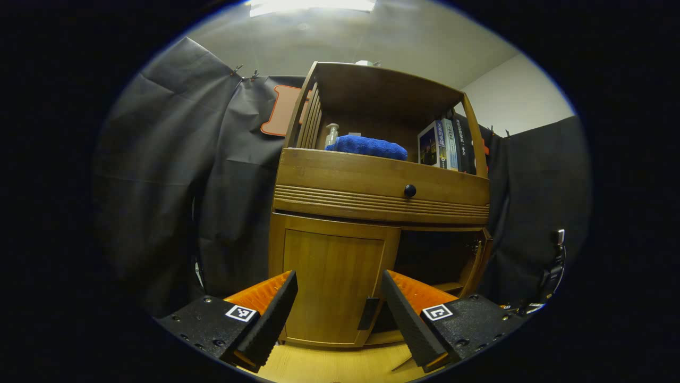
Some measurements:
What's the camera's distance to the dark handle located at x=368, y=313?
Looks like 310 millimetres.
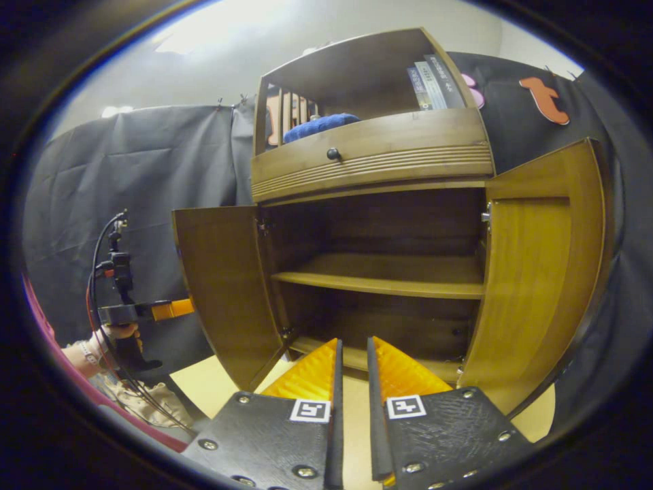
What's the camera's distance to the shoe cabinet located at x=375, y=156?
Looks like 328 millimetres.
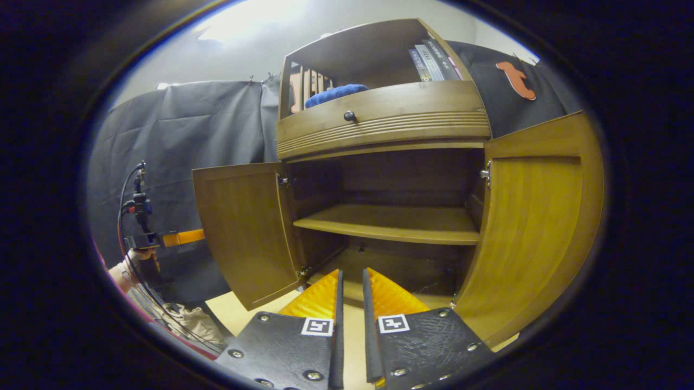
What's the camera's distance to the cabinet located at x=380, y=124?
Looks like 293 millimetres.
